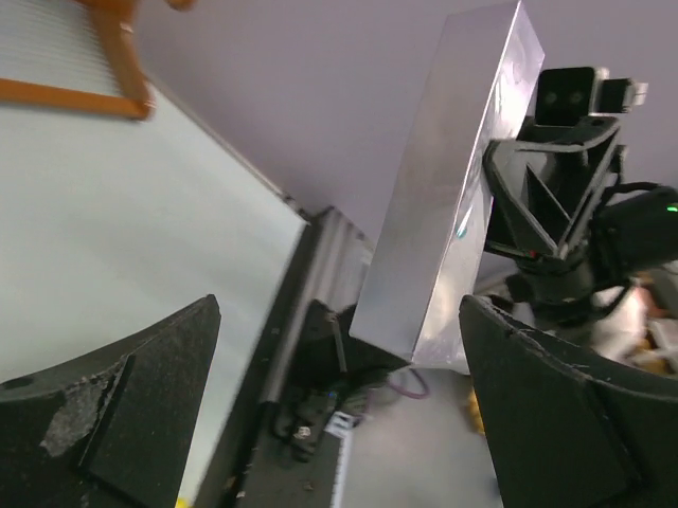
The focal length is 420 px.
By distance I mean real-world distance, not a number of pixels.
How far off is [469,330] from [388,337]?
0.053 meters

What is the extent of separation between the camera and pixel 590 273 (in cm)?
32.5

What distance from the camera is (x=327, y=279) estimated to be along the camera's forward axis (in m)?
0.639

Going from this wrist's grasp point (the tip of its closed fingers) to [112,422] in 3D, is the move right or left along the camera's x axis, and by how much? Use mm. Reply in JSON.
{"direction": "left", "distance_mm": 44}

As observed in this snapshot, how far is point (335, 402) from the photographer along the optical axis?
51.1 cm

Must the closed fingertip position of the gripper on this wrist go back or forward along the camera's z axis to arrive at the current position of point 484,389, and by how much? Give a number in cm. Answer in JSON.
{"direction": "back", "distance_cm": 2.5}

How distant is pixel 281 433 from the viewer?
445 millimetres

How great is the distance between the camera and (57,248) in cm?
37.6

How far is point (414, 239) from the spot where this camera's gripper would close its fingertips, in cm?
5.8

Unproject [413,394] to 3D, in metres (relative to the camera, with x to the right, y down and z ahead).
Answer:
(0.114, 0.221, 0.665)

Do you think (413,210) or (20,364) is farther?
(20,364)

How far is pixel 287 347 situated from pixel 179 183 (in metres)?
0.245

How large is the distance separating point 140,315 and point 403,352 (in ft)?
1.050

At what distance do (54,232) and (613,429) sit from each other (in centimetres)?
44.6

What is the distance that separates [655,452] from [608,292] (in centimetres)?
34.5

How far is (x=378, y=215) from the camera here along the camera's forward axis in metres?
0.745

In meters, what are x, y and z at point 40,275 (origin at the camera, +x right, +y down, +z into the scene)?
(-0.262, 0.016, 0.356)

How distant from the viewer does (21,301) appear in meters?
0.338

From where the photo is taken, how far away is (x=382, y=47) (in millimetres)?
553

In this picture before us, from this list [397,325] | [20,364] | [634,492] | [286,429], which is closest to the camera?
[634,492]

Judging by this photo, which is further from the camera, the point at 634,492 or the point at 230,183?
the point at 230,183

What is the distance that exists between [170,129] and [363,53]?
280mm

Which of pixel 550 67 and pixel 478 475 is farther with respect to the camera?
pixel 478 475

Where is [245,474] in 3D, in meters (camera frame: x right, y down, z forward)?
(-0.097, 0.216, 0.407)

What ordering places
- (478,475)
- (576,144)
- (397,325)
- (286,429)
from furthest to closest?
(478,475) → (286,429) → (576,144) → (397,325)

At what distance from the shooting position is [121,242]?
0.424 m

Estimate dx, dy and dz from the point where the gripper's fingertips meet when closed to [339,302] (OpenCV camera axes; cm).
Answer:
(-0.3, 5.1, 48.5)
